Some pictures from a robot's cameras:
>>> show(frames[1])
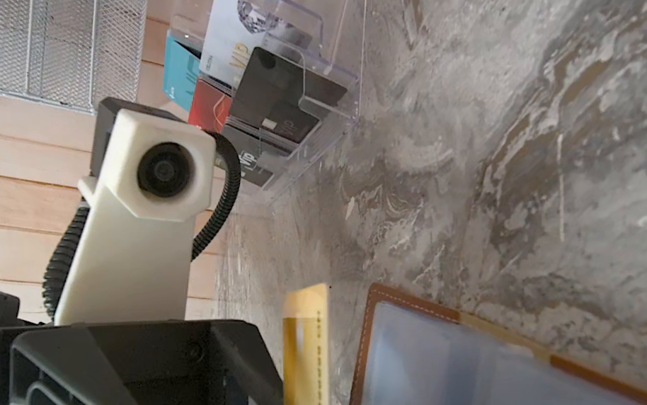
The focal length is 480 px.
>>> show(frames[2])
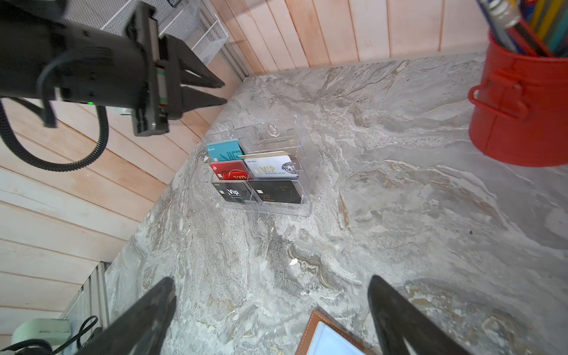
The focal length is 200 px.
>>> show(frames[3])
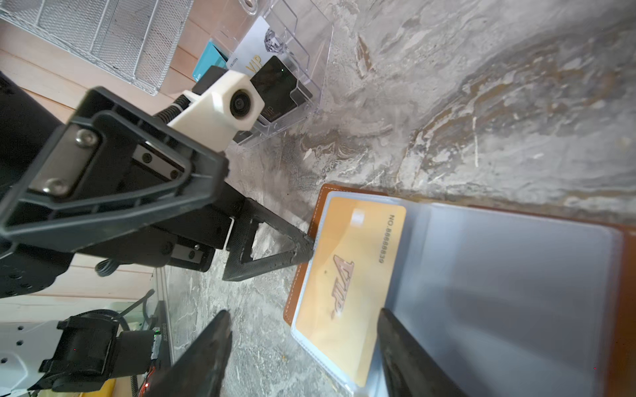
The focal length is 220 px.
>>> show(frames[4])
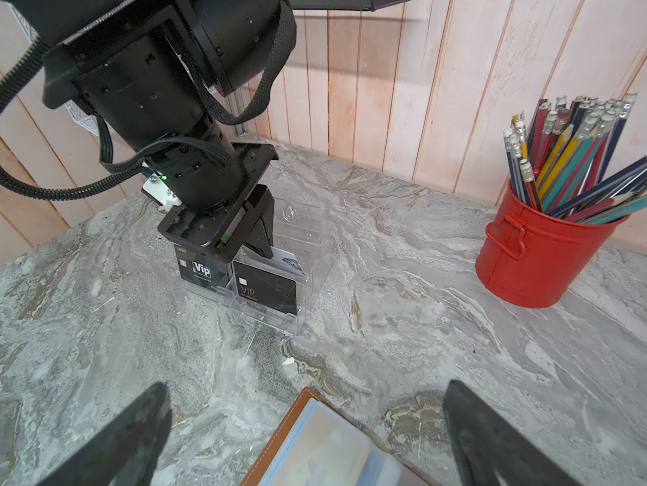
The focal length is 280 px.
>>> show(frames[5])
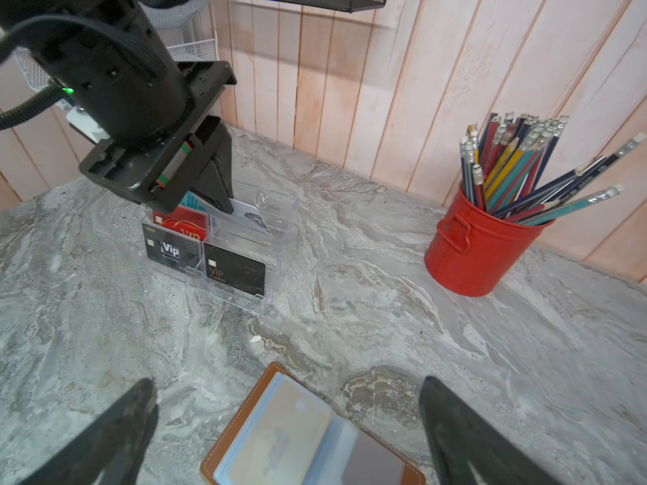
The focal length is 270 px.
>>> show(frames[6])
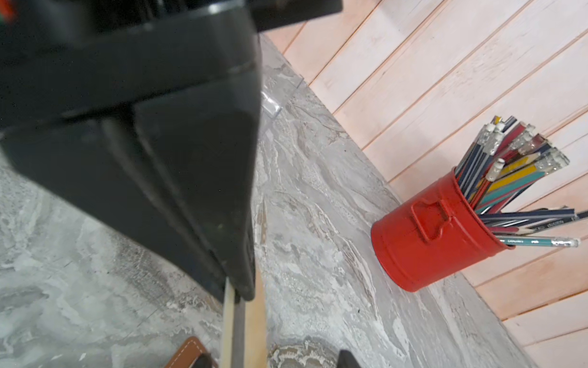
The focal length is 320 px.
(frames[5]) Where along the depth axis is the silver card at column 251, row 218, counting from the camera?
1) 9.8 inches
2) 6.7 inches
1)
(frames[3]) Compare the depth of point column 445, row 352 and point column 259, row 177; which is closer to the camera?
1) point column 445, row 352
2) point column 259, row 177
1)
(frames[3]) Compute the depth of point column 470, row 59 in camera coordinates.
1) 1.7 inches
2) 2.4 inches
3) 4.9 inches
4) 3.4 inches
3)
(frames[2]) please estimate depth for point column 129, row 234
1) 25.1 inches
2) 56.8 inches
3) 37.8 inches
1)
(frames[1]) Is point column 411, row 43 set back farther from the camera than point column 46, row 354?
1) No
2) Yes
2)
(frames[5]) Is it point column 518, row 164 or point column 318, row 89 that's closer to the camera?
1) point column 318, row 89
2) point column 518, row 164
2)
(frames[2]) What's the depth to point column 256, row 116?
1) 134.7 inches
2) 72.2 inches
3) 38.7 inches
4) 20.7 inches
4)
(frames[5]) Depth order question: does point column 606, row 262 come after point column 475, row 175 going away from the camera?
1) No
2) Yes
2)
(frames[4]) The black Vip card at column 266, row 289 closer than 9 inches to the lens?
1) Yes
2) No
2)
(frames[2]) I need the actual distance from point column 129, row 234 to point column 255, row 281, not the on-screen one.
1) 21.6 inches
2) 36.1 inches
1)
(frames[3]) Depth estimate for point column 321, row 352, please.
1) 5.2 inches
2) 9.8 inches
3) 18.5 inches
1)
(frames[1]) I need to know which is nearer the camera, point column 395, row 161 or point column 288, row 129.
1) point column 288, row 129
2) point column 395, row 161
2)
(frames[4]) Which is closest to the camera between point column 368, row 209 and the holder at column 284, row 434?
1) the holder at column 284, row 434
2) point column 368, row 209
1)
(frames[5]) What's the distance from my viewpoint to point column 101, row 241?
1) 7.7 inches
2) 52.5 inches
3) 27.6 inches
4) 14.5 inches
4)
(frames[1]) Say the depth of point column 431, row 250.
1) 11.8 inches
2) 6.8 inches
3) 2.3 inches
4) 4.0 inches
2)
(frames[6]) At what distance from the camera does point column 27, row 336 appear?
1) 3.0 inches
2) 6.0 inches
2)
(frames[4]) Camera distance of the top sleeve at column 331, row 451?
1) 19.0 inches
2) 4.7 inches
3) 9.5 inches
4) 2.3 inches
3)
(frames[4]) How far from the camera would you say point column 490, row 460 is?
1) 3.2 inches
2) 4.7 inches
1)
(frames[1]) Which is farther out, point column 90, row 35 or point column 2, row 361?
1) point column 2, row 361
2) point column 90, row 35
2)
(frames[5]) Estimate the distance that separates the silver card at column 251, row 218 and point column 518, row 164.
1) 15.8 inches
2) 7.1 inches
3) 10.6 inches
3)
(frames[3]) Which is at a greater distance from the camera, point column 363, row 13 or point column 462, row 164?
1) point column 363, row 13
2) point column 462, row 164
1)
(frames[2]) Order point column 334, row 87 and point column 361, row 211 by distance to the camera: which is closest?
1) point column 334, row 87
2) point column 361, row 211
2)
